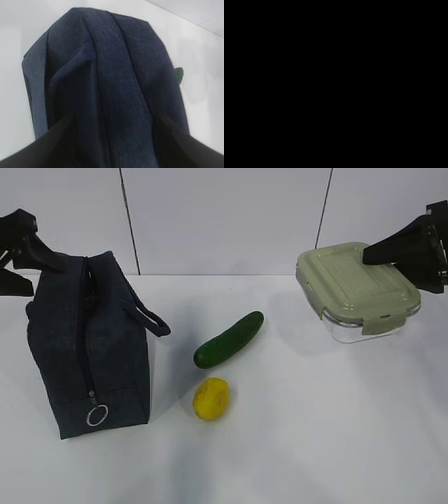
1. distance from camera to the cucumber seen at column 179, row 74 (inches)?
17.9 inches
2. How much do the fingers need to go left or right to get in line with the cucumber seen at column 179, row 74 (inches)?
6.8 inches to the right
